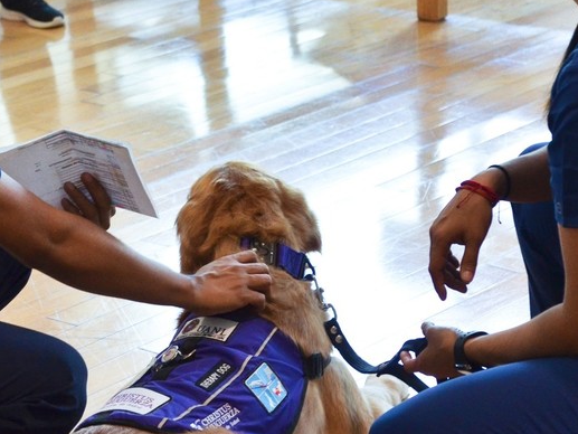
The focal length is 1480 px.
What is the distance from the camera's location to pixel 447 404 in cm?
167

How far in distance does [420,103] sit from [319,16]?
3.24ft

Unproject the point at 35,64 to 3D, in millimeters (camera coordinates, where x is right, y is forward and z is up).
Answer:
(-715, 4147, 430)

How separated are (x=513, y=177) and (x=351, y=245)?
963 mm

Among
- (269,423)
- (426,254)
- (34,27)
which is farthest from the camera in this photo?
(34,27)

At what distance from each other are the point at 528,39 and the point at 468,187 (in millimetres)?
2423

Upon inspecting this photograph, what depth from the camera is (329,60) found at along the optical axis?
4.08 metres

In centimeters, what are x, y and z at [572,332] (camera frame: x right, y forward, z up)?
(30, 159, -12)

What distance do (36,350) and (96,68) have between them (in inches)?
93.5

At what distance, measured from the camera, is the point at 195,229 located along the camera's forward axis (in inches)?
78.4

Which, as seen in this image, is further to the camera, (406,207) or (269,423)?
(406,207)

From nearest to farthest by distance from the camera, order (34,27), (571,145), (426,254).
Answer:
(571,145)
(426,254)
(34,27)

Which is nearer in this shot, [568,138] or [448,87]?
[568,138]

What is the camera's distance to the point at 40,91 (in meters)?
3.89

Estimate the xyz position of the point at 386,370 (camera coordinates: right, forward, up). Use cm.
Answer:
(13, 195, -20)

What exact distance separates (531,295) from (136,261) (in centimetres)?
57

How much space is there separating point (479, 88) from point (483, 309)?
1317 millimetres

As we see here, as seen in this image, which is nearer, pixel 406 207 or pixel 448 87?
pixel 406 207

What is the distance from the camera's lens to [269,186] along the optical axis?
202 centimetres

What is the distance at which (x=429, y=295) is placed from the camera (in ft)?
8.62

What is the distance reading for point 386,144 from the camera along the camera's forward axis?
3.38 meters

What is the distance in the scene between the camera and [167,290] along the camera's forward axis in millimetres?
1793

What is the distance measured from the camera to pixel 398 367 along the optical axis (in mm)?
1918
